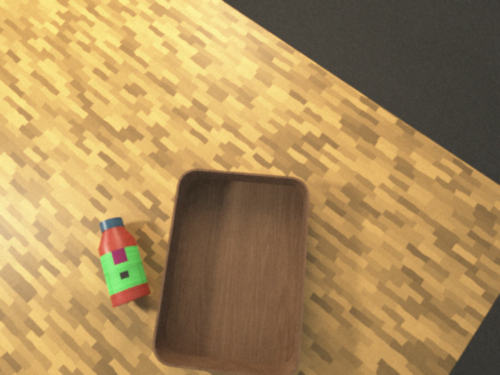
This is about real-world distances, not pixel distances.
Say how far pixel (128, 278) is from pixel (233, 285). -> 136 mm
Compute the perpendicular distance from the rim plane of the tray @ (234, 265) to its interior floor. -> 41 mm
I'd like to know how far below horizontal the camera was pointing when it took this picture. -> 77 degrees
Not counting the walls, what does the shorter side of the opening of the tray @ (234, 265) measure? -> 172 mm
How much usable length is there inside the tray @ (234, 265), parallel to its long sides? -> 240 mm
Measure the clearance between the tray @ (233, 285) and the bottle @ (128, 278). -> 20 mm
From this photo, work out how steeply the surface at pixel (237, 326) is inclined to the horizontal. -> 0 degrees
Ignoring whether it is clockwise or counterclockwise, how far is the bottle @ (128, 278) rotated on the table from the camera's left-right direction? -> 69 degrees
